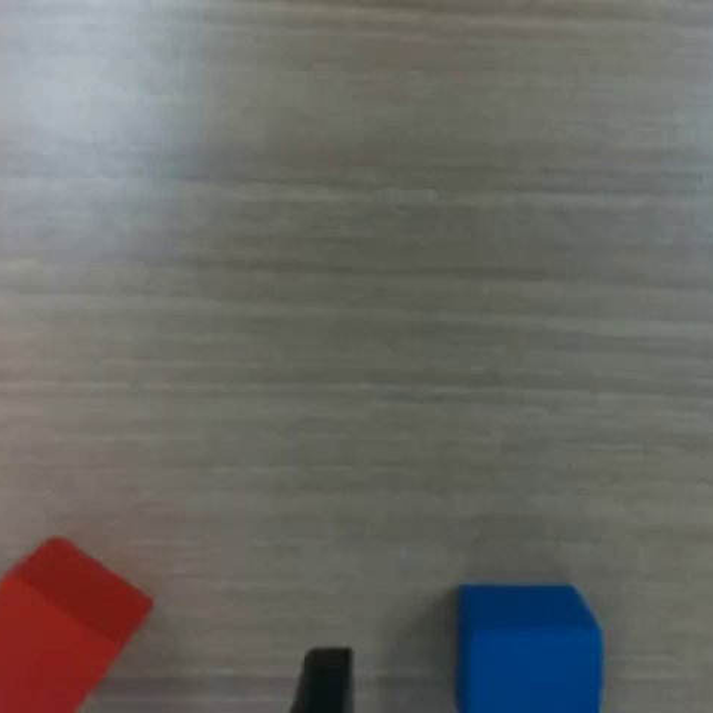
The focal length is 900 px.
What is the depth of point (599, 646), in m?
0.174
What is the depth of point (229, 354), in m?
0.192
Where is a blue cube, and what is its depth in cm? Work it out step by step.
Position in the image: (528, 651)
Endpoints: (458, 648), (603, 648)
Apparent size = 603 - 458 = 145 px
Actual size ≈ 2.8 cm
Distance from the camera = focal length · actual size / apparent size = 900 · 2.8 / 145 = 17.4 cm
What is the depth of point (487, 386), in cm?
19.6
